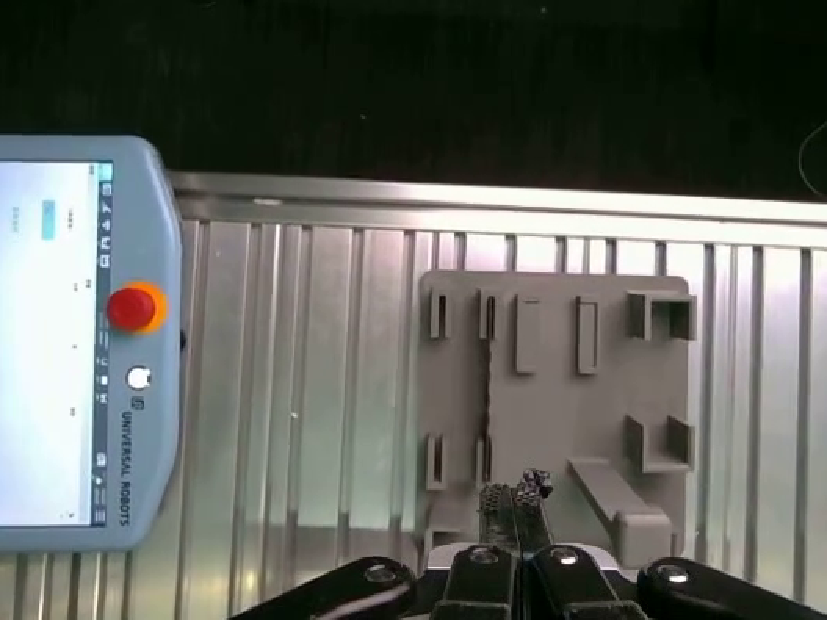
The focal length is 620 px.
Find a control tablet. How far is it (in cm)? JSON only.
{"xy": [66, 356], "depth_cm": 43.8}
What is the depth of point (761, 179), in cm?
134.7
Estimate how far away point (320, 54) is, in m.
1.335
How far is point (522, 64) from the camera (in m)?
1.344
